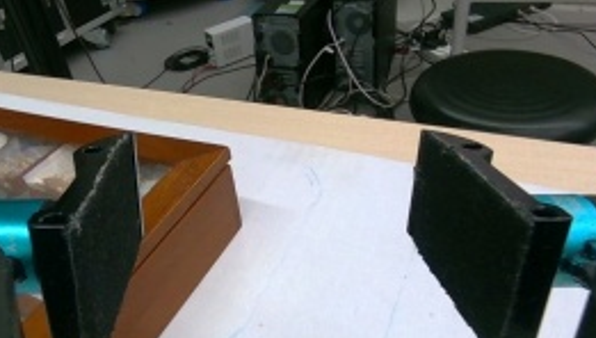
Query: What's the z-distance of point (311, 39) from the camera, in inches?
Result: Roughly 65.0 in
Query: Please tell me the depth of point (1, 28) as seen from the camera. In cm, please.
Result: Roughly 196.2 cm
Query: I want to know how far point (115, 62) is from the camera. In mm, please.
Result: Roughly 2397 mm
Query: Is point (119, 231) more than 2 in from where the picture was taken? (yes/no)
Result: Yes
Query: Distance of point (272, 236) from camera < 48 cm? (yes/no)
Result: Yes
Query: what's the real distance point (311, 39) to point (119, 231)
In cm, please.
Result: Roughly 161.9 cm
